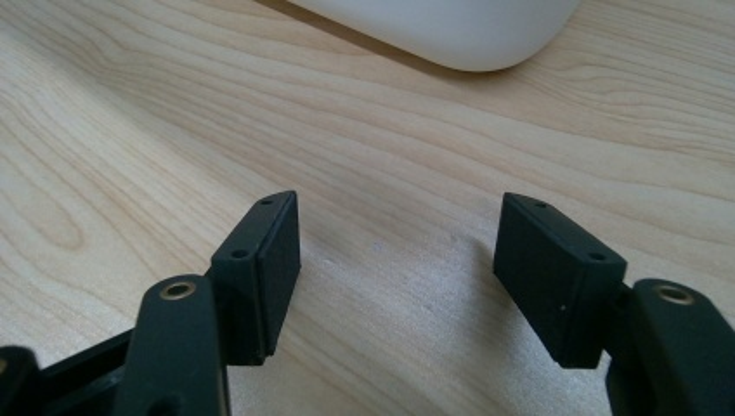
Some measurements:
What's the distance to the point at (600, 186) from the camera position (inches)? 4.7 in
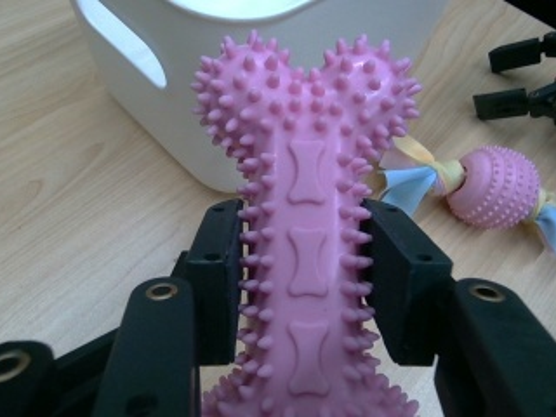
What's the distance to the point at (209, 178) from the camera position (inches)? 10.0 in
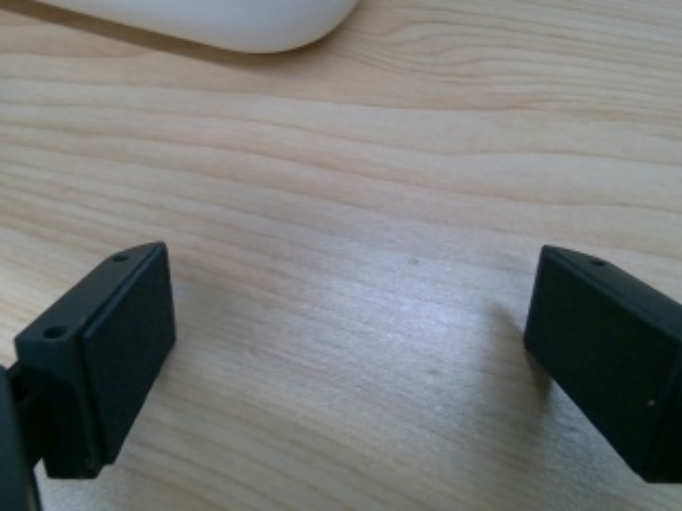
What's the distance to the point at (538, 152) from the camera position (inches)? 5.1 in
